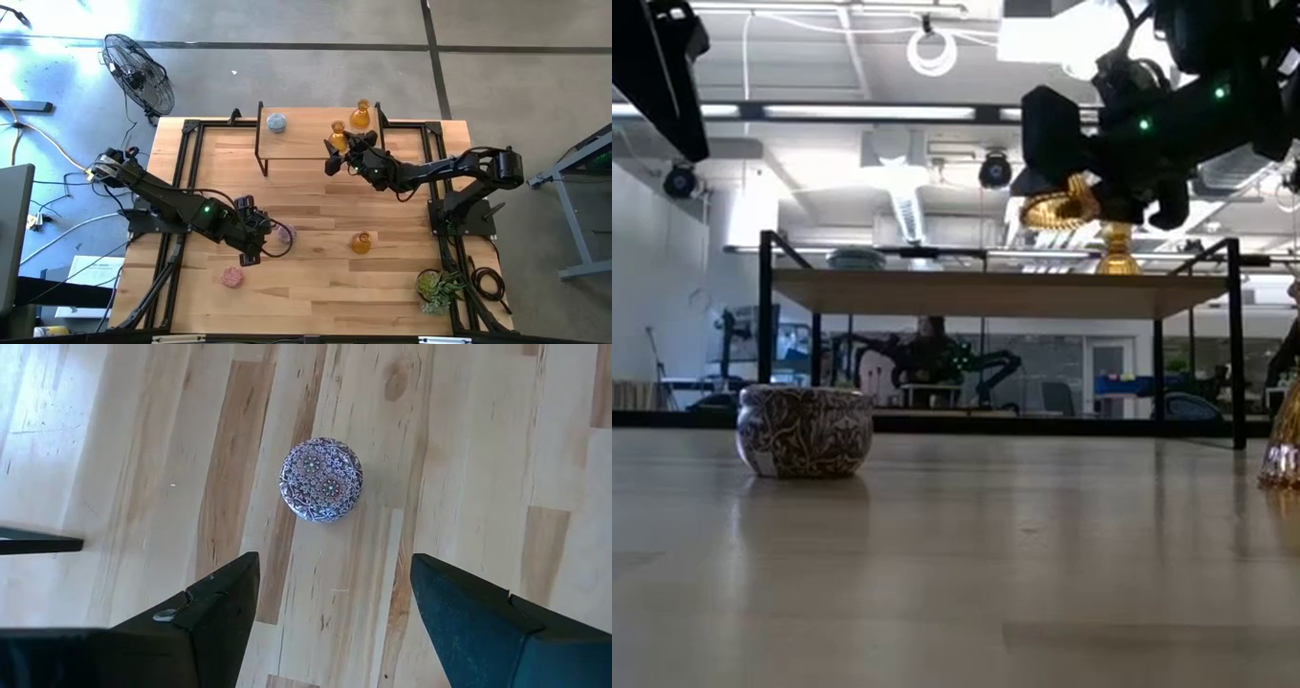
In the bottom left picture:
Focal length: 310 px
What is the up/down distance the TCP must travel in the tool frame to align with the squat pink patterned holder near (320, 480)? Up by 0.2 inches
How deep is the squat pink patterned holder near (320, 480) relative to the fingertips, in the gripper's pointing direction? Approximately 5.0 inches
